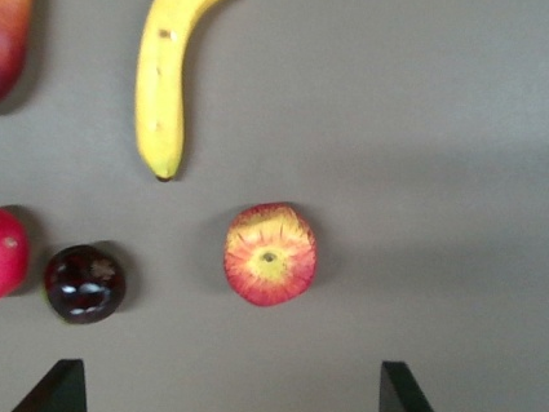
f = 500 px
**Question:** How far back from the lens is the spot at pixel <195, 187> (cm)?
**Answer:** About 40.4cm.

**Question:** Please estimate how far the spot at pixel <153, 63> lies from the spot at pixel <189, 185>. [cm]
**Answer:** About 10.0cm.

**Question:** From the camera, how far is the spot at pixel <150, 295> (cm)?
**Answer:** About 41.4cm.

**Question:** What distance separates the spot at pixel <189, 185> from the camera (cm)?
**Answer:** About 40.3cm.

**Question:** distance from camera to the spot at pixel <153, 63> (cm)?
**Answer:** About 35.4cm.

